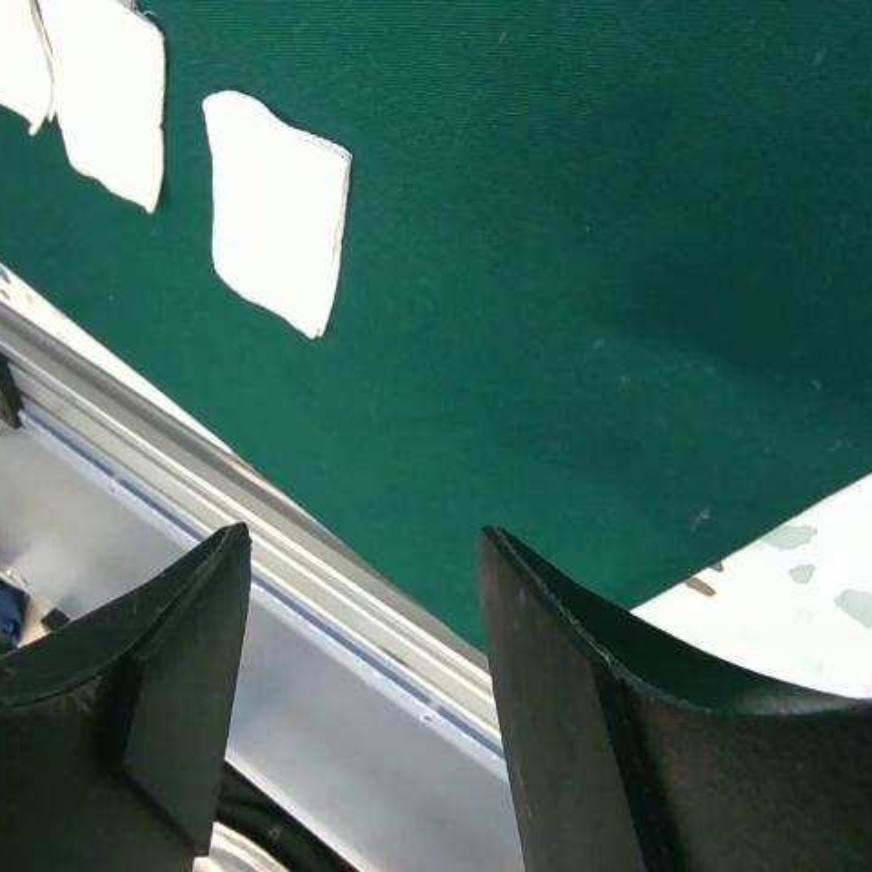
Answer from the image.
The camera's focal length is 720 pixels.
Q1. Say how far the tool tip is from the green cloth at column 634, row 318.
A1. roughly 8.2 cm

